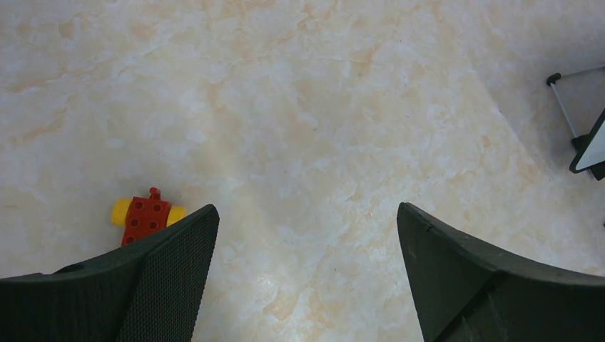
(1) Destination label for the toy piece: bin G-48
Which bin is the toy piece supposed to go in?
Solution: Bin G-48
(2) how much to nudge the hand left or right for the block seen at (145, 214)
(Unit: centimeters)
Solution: left: 15.1 cm
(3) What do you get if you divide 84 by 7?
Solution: Dividing 84 by 7 gives 12.
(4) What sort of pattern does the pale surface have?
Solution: Marbled
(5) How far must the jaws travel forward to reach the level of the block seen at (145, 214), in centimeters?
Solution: 7.0 cm
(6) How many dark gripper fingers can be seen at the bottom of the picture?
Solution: Two fingers
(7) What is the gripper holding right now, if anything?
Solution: Nothing
